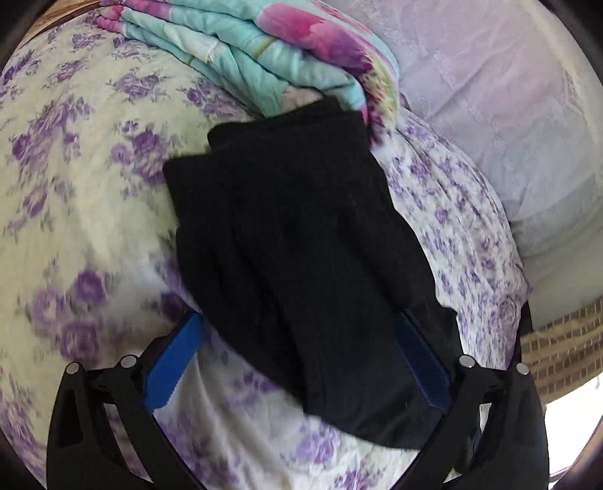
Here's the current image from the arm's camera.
nearer of the point at column 185, row 386 and the point at column 319, row 242:
the point at column 185, row 386
camera depth of the point at column 406, row 194:
348 mm
the point at column 192, row 333 camera range:
83 mm
depth to the point at column 208, row 155:
106 mm
